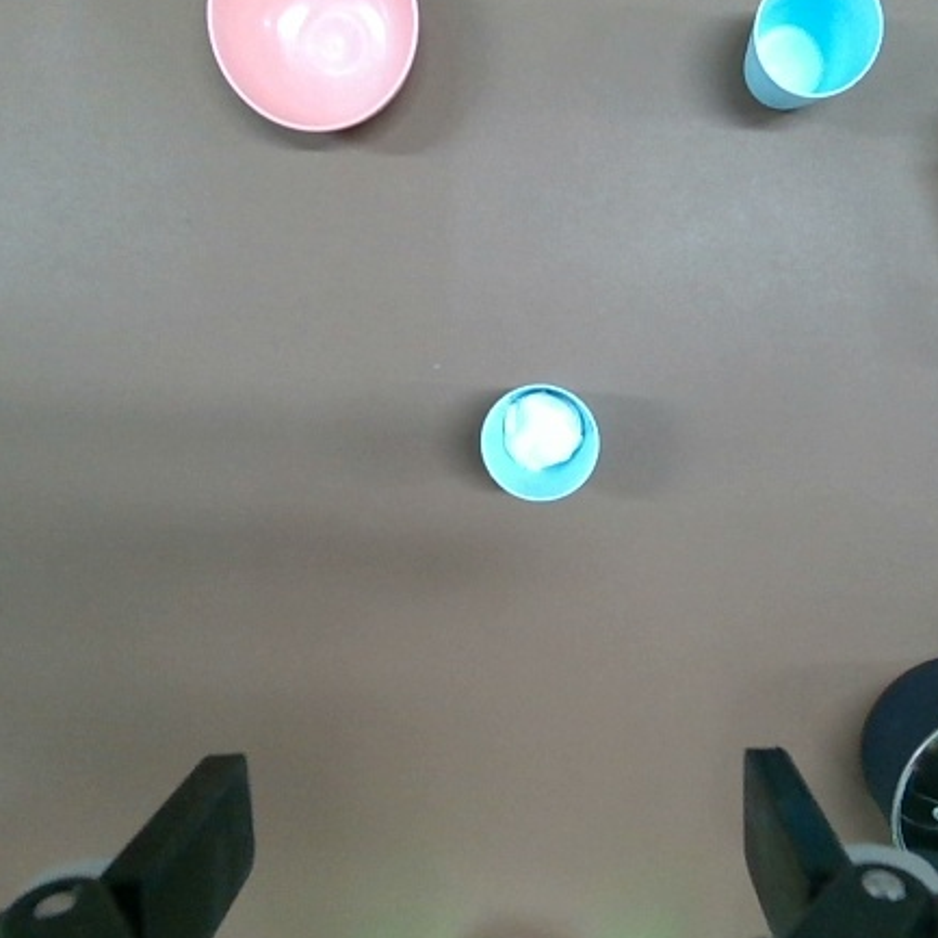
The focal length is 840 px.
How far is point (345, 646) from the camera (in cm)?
66.0
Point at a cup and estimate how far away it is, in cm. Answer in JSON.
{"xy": [817, 29], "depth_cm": 55.5}
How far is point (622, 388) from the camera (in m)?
0.617
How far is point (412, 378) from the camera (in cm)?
61.9
